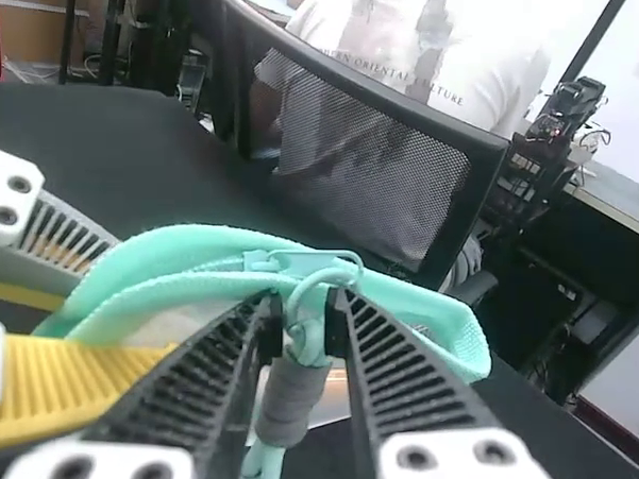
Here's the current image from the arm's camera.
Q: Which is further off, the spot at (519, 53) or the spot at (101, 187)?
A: the spot at (519, 53)
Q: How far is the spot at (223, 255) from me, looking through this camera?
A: 0.127 m
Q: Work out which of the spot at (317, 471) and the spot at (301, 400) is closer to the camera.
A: the spot at (301, 400)
